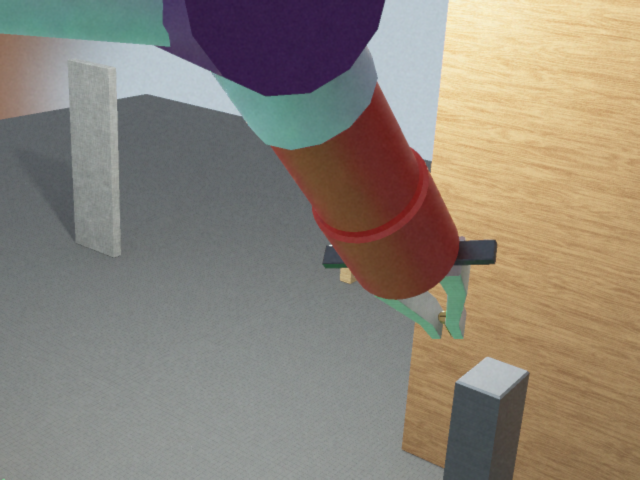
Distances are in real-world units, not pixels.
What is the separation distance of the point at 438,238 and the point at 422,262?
0.01 metres

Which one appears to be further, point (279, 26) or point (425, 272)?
point (425, 272)

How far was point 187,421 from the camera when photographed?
8.247 feet

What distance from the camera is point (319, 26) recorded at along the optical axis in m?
0.30

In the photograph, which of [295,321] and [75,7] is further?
[295,321]

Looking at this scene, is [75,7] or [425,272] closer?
[75,7]

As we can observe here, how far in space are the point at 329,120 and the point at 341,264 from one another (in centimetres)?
15.4

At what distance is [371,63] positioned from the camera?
0.36 m

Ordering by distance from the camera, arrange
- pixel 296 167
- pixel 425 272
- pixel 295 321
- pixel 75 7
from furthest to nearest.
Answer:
pixel 295 321, pixel 425 272, pixel 296 167, pixel 75 7

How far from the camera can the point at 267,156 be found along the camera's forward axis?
514.5 cm

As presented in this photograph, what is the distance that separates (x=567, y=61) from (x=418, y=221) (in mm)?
1590

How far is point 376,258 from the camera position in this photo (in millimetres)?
425

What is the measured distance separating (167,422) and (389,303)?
6.905 ft

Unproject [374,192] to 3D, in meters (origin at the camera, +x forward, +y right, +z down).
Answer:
(0.390, 0.024, -0.021)

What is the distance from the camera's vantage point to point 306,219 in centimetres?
416.6

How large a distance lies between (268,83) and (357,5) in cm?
4.1

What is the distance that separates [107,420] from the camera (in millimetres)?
2495

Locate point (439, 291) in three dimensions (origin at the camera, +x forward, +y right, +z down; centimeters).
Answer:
(223.0, 30.2, 13.0)

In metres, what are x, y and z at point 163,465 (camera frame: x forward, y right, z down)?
(2.314, -0.410, 0.591)

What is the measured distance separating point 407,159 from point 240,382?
94.40 inches

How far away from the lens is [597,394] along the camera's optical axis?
2.04m

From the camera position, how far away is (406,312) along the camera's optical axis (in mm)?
516

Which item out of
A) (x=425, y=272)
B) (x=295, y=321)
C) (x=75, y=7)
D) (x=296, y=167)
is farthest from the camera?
(x=295, y=321)
